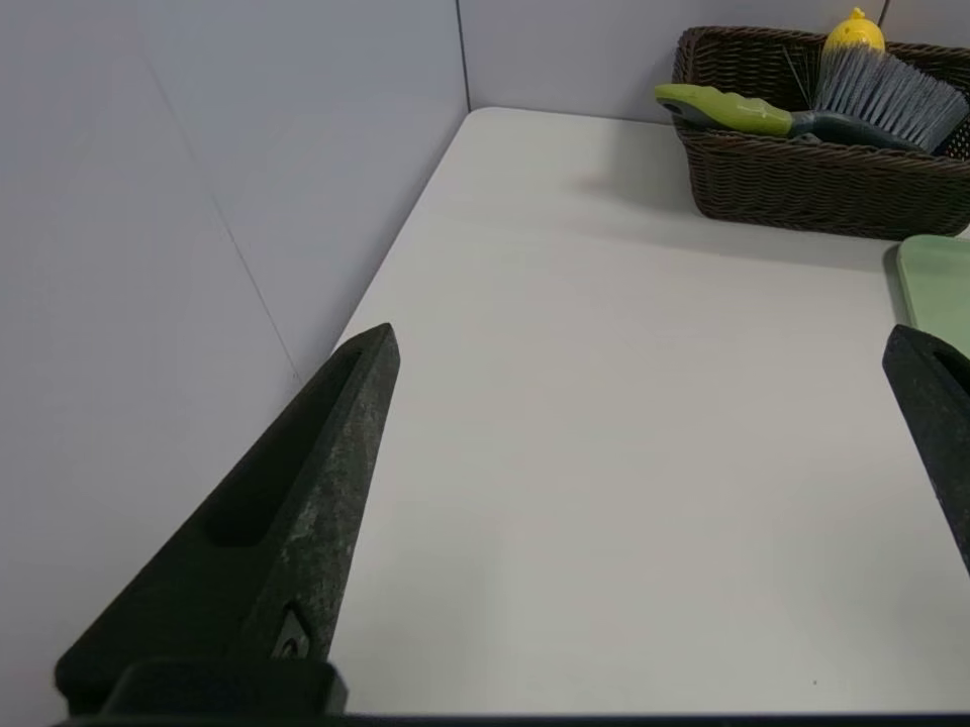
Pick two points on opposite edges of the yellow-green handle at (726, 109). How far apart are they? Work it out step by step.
Real span: about 10.6 cm
Endpoints: (657, 100), (792, 118)
Apparent span = sqrt((792 - 657)^2 + (118 - 100)^2) = 136 px
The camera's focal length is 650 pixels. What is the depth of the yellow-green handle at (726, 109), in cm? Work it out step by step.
Distance from the camera = focal length * real span / apparent span = 650 * 10.6 / 136 = 50.7 cm
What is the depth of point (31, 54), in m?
0.240
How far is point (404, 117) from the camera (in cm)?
56.4
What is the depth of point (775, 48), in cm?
61.2
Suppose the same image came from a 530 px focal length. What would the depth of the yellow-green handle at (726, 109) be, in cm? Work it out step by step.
Distance from the camera = focal length * real span / apparent span = 530 * 10.6 / 136 = 41.3 cm
